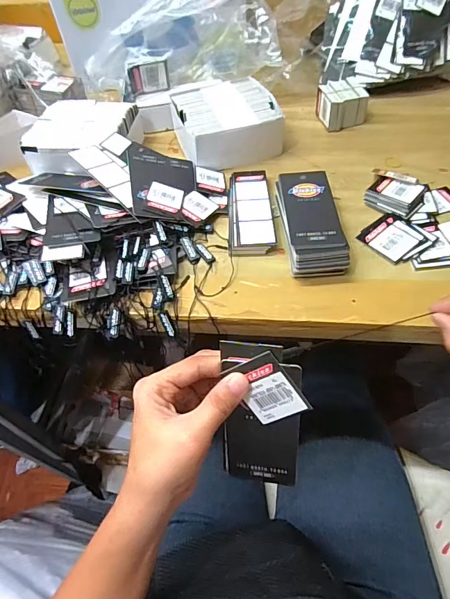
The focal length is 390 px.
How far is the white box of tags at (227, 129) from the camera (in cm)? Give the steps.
Edges: (172, 121), (284, 121)
True size ≈ 14.3 cm
Apparent size = 284 - 172 = 112 px
Depth = focal length × true size / apparent size = 390 × 14.3 / 112 = 49.8 cm
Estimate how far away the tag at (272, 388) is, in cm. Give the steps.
Edges: (245, 361), (287, 418)
True size ≈ 4.5 cm
Apparent size = √((287 - 245)² + (418 - 361)²) = 71 px
Depth = focal length × true size / apparent size = 390 × 4.5 / 71 = 24.7 cm
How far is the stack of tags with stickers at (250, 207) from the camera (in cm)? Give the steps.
Edges: (252, 171), (253, 255)
True size ≈ 9.0 cm
Apparent size = √((253 - 252)² + (255 - 171)²) = 84 px
Depth = focal length × true size / apparent size = 390 × 9.0 / 84 = 41.8 cm
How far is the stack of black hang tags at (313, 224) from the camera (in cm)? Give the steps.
Edges: (302, 172), (323, 276)
True size ≈ 10.7 cm
Apparent size = √((323 - 302)² + (276 - 172)²) = 106 px
Depth = focal length × true size / apparent size = 390 × 10.7 / 106 = 39.4 cm
